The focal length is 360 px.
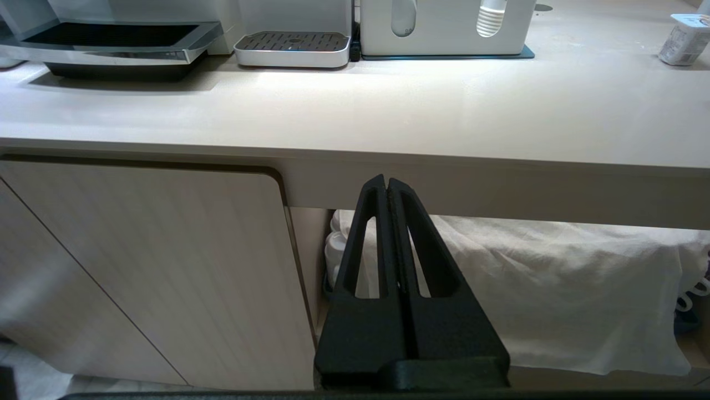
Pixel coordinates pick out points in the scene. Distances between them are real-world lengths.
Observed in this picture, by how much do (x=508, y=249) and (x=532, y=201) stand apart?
0.997ft

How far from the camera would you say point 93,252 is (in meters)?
0.619

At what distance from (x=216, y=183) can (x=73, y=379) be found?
1.133m

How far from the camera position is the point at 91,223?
0.561 m

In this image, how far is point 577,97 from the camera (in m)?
0.512

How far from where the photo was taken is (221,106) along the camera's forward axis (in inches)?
19.98

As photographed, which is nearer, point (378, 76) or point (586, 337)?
point (378, 76)

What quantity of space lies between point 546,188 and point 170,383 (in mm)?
1148

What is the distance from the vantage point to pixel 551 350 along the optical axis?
746 mm

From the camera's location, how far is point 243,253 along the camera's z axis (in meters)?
0.573

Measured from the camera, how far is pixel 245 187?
1.542ft

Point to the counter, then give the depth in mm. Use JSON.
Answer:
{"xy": [355, 111], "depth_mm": 491}

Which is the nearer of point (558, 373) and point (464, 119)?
point (464, 119)

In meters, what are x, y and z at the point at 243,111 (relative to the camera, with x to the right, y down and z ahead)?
(-0.156, -0.127, 0.495)

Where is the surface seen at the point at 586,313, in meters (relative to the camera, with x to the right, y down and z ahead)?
(0.466, 0.220, 0.727)

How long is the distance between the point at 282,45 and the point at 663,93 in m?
0.584

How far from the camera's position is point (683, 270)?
68.1cm

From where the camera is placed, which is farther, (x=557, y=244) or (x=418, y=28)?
(x=557, y=244)
